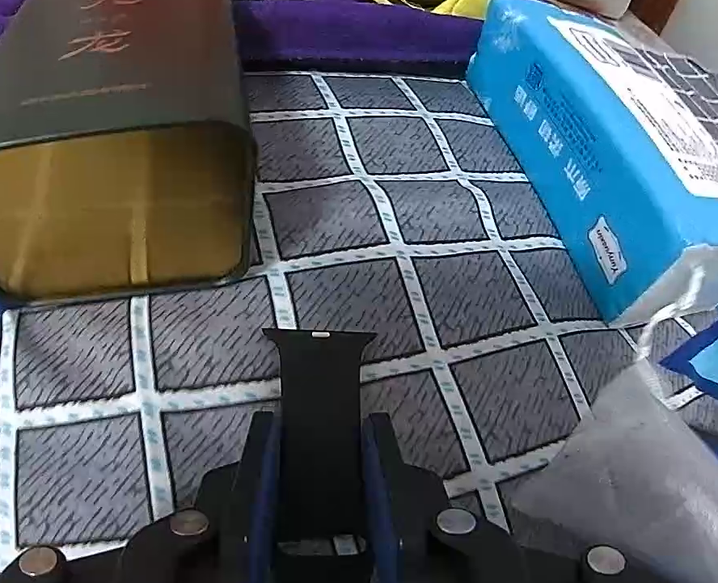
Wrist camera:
### Looking at this photo, is pixel (303, 60) or pixel (320, 334) farther from where the picture was taken?
[1] pixel (303, 60) [2] pixel (320, 334)
1

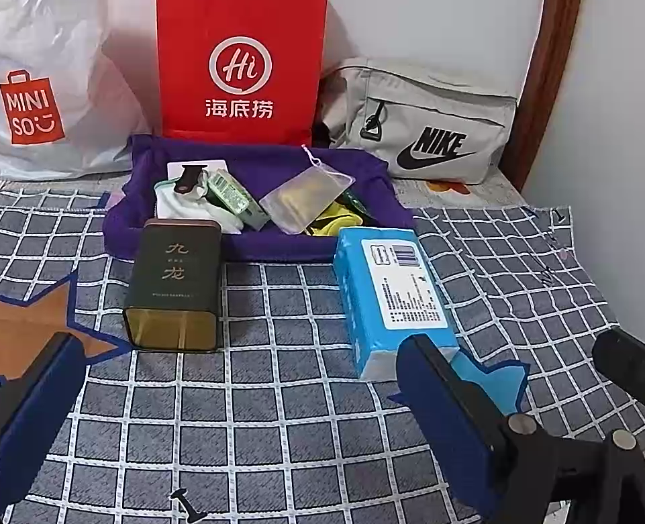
### Looking at this photo, is pixel (272, 126) or pixel (105, 143) farther from where the picture was taken?
[1] pixel (272, 126) [2] pixel (105, 143)
1

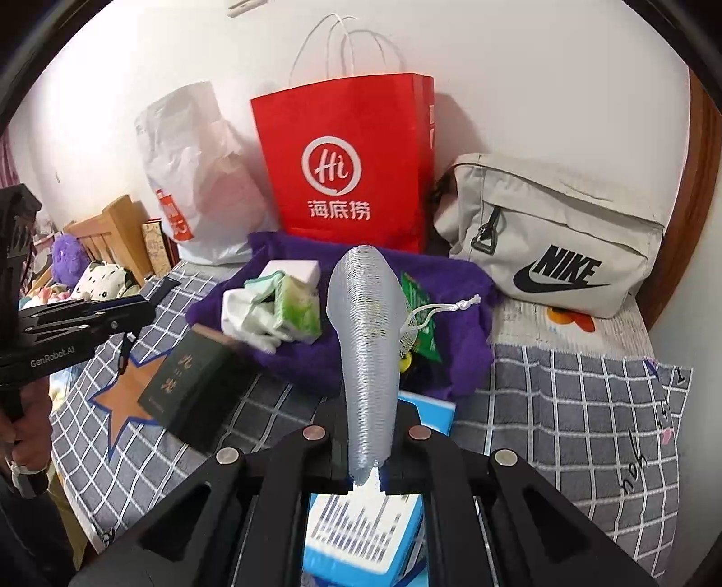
### Looking at this photo, is pixel (282, 341) or pixel (372, 329) farther from where the picture was taken?
[1] pixel (282, 341) [2] pixel (372, 329)
1

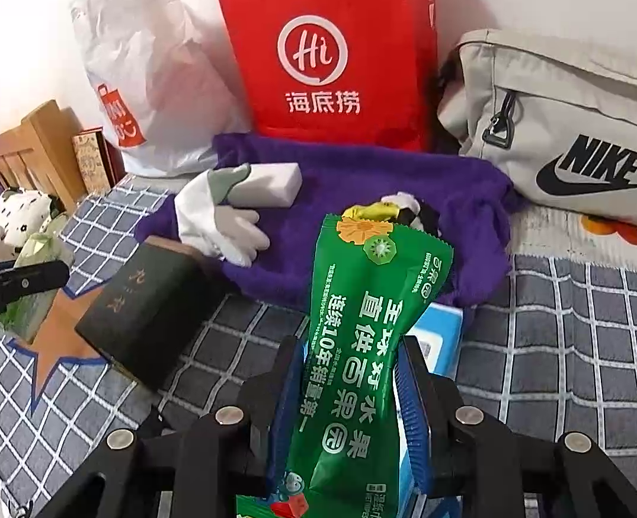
### Looking at this photo, is pixel (147, 144) or pixel (212, 406) farther from where the picture was taken?
[1] pixel (147, 144) [2] pixel (212, 406)
1

